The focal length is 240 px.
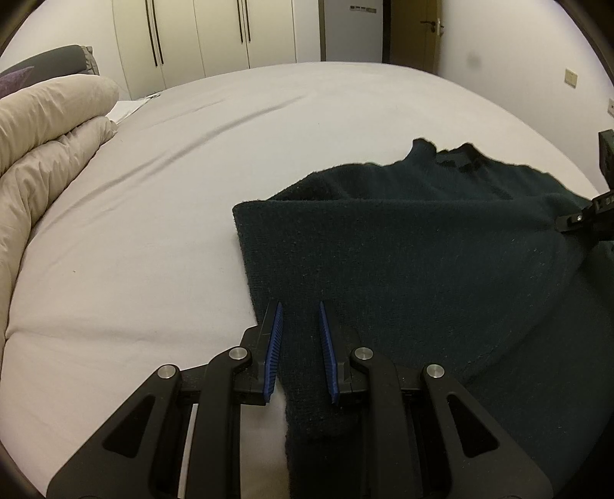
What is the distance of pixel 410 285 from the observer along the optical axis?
0.135 meters

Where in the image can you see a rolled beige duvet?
[46, 146]

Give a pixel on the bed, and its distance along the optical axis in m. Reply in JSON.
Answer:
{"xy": [191, 161], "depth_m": 0.266}

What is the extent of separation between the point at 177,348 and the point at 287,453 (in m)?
0.086

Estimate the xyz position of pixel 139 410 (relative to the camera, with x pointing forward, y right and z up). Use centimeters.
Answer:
(4.7, -4.8, -4.9)

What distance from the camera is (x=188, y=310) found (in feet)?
0.451

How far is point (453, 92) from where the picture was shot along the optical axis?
0.545m

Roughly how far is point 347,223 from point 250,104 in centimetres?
39.8

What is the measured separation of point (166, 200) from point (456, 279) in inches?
10.54

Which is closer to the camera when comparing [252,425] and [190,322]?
[252,425]

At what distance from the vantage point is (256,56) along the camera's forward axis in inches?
56.86

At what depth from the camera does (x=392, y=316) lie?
124 millimetres

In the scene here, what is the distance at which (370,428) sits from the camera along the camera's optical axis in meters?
0.048

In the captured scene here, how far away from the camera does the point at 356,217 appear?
157 millimetres

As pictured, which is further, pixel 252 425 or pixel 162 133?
pixel 162 133

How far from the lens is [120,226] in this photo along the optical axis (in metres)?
0.200

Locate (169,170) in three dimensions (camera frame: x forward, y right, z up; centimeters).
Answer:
(25.9, -16.6, 10.1)

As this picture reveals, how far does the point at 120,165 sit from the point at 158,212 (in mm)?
226

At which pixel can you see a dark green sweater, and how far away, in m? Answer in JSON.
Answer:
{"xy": [422, 268], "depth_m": 0.142}

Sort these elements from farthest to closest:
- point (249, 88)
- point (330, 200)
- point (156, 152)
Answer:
point (249, 88) > point (156, 152) > point (330, 200)
